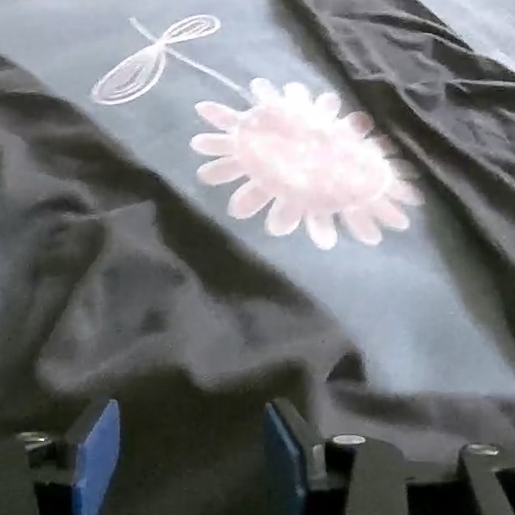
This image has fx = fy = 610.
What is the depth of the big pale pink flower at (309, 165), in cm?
36.2
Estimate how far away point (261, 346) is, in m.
0.248
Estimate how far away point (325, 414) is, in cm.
21.4
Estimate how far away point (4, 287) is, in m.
0.272
